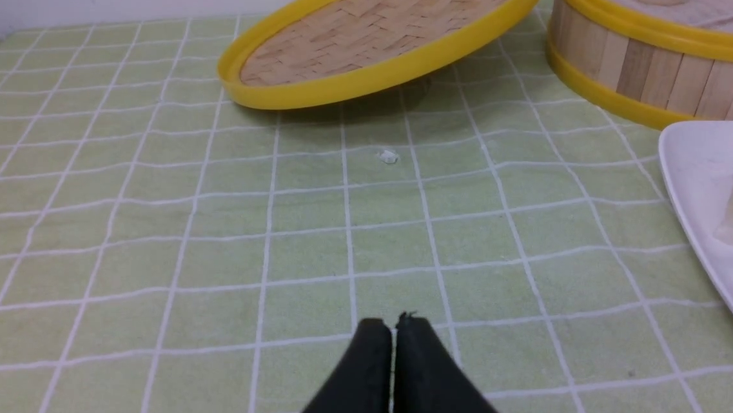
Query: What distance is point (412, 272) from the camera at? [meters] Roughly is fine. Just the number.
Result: 0.31
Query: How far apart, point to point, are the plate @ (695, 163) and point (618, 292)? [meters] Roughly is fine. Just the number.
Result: 0.11
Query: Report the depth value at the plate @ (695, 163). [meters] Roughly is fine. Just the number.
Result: 0.35
